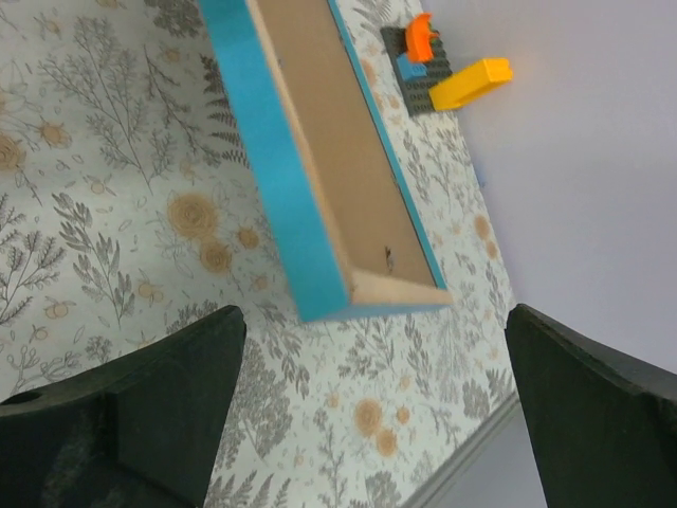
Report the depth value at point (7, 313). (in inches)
Roughly 13.0 inches from the viewpoint.
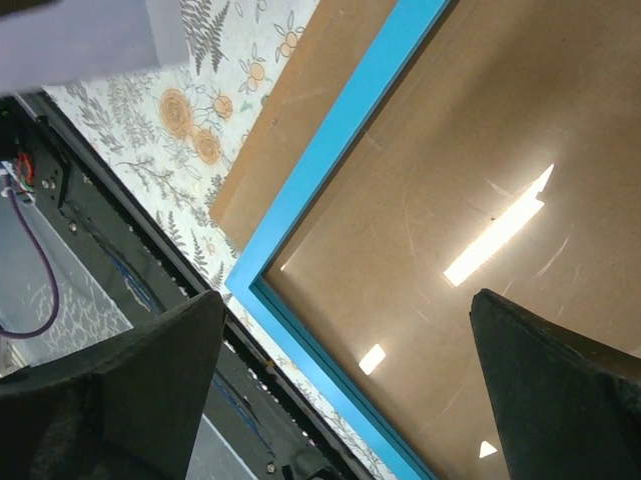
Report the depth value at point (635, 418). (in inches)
Roughly 2.4 inches from the viewpoint.
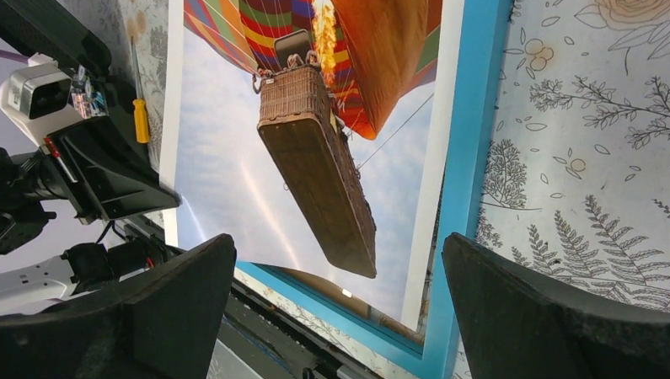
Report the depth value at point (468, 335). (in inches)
Roughly 4.8 inches from the viewpoint.
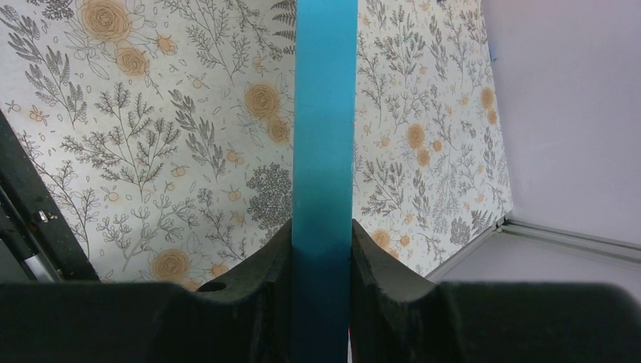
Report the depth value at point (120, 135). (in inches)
Roughly 13.0 inches from the viewpoint.
